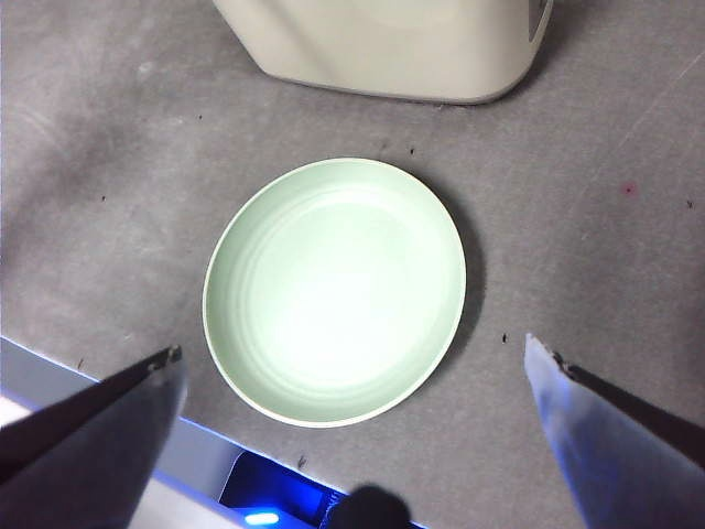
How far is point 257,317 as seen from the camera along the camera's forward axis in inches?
15.00

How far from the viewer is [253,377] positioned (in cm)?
35.8

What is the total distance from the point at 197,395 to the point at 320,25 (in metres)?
0.28

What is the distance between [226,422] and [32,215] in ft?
1.01

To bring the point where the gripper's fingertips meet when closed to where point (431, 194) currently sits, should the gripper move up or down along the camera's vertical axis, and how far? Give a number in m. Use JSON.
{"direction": "up", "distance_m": 0.075}

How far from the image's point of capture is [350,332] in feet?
1.19

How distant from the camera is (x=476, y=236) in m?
0.36

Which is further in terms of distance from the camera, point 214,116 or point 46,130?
point 46,130

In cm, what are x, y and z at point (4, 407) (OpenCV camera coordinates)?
(-30.8, 12.5, 42.9)

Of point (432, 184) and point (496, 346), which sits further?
point (432, 184)

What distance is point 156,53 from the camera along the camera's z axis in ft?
1.71

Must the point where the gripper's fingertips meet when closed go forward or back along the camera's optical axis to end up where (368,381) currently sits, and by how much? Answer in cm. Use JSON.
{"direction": "forward", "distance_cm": 20.9}

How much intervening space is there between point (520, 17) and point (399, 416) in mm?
268

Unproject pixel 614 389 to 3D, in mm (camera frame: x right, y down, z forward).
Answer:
(54, 27, 106)

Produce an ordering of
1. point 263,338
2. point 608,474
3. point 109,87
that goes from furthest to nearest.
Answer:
1. point 109,87
2. point 263,338
3. point 608,474

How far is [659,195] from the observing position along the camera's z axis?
0.33 m

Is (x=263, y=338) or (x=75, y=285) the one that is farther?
(x=75, y=285)

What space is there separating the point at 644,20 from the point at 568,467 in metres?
0.39

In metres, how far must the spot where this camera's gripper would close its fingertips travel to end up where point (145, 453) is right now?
0.06

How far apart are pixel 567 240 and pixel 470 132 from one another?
4.46 inches

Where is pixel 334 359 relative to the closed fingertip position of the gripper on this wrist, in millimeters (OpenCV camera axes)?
(-19, 44, 225)

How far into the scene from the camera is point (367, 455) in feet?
1.09

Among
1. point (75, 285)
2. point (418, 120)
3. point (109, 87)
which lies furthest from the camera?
point (109, 87)

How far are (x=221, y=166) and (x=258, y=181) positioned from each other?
1.67 inches

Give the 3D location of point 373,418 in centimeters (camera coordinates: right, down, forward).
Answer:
(0.9, 10.6, 33.9)

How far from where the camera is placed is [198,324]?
402mm

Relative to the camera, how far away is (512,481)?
30.3 centimetres
